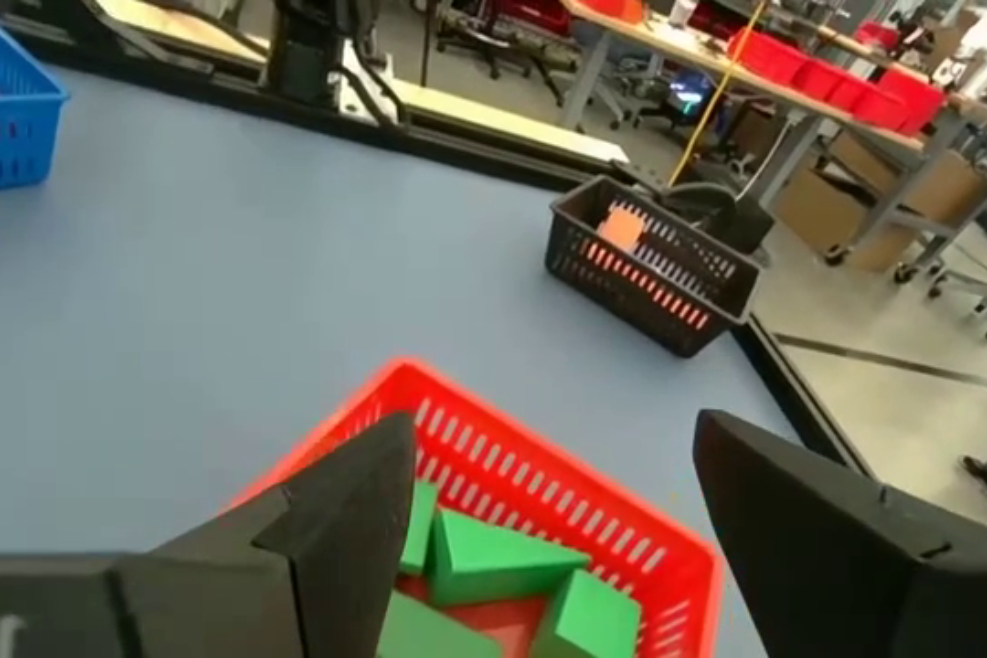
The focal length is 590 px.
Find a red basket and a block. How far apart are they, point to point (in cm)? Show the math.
Red basket: pixel (509, 477), depth: about 24.8 cm
Block: pixel (591, 622), depth: about 21.4 cm
Gap in the image plane: about 5.3 cm
Depth gap = 24.8 - 21.4 = 3.4 cm
Distance = sqrt(gap in the image plane^2 + depth gap^2) = sqrt(5.3^2 + 3.4^2) = 6.3 cm
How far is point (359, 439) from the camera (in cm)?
9.0
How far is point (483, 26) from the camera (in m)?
3.646
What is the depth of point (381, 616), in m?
0.085
